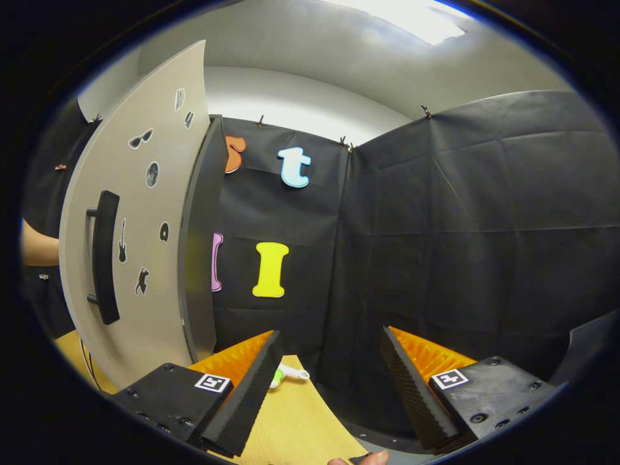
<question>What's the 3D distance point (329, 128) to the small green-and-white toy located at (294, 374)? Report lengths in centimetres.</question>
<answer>163 cm</answer>
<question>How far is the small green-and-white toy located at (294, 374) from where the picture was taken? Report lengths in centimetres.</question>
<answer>62 cm</answer>
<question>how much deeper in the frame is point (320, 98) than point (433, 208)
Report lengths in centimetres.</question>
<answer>65 cm</answer>
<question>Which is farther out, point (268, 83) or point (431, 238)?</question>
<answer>point (268, 83)</answer>
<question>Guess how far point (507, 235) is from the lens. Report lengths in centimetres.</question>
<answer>40 cm</answer>
